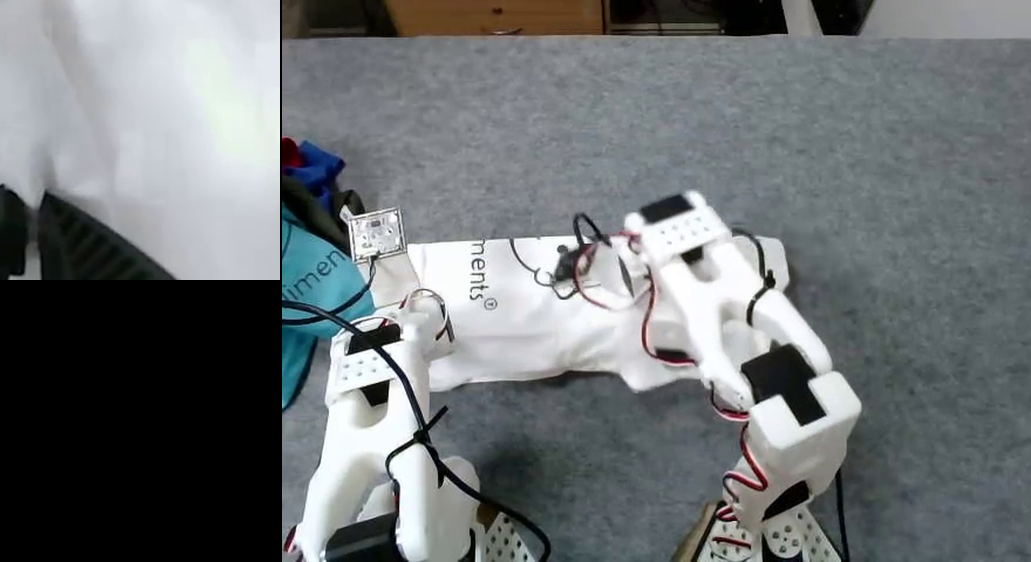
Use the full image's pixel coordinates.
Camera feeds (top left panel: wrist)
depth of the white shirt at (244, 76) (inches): 5.5
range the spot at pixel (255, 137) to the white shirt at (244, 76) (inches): 0.6
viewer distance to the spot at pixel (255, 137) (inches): 5.7
